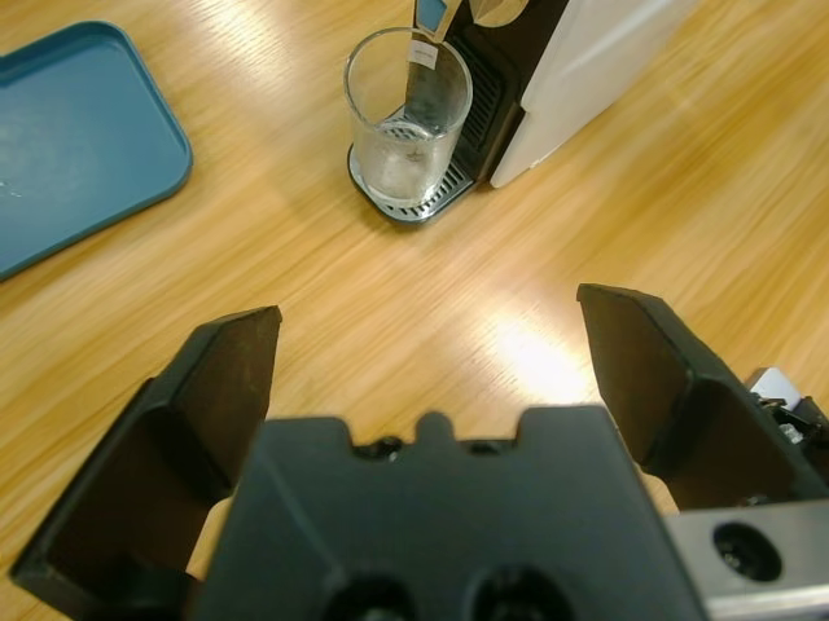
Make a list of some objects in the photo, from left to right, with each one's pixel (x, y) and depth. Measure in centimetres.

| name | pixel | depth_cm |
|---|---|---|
| blue tray | [88, 141] | 28.6 |
| clear glass cup | [409, 96] | 28.3 |
| black coffee machine | [539, 76] | 20.0 |

